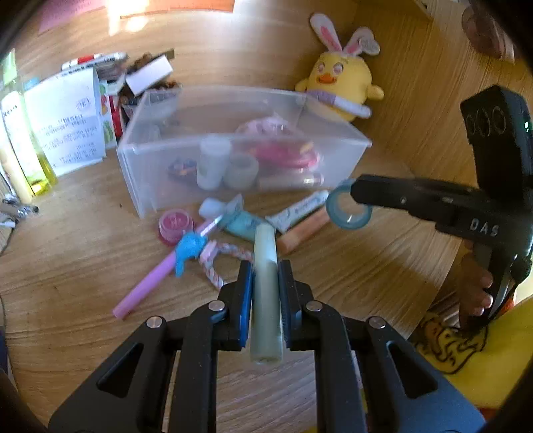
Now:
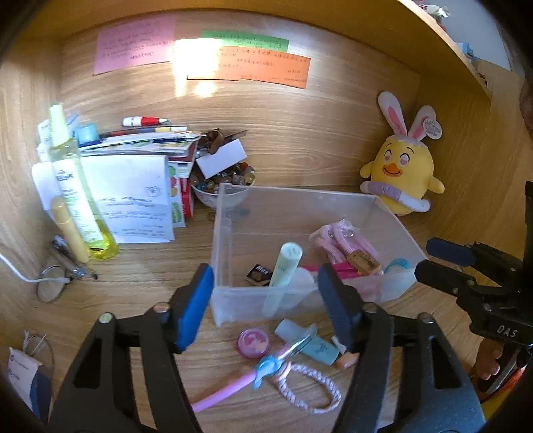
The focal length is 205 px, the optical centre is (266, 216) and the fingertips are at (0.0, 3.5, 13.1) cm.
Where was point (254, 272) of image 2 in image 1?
[176, 164]
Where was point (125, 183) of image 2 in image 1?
[59, 104]
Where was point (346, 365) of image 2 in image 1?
[289, 246]
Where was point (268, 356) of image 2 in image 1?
[189, 233]
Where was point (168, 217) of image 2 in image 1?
[100, 133]
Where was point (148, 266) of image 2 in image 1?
[82, 184]
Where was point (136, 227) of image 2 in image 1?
[71, 151]
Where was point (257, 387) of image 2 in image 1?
[180, 275]
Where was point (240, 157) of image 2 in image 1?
[166, 71]
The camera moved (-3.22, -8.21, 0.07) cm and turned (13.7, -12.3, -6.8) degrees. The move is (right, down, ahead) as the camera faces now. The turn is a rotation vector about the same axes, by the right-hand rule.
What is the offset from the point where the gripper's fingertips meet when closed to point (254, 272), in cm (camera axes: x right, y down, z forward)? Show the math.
Same point in image 1: (176, 164)
Lens distortion: too large to triangulate
Depth by eye ≈ 23.5 cm
Right of the camera ≈ -1.4 cm
Down from the camera ≈ 6.6 cm
Offset = (right, down, depth) - fingertips = (-1.4, 6.6, 23.5) - (0.0, 3.5, 13.1) = (-1.4, 3.1, 10.4) cm
If I closed now, would that point be between the fingertips? no
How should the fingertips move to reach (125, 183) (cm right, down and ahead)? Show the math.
Same point in image 1: (59, 104)
Lens distortion: too large to triangulate
Depth by eye ≈ 19.1 cm
Right of the camera ≈ -16.1 cm
Down from the camera ≈ -3.8 cm
Offset = (right, down, depth) - fingertips = (-16.1, -3.8, 19.1) - (0.0, 3.5, 13.1) = (-16.1, -7.3, 6.0) cm
If I closed now, would that point be between the fingertips? no
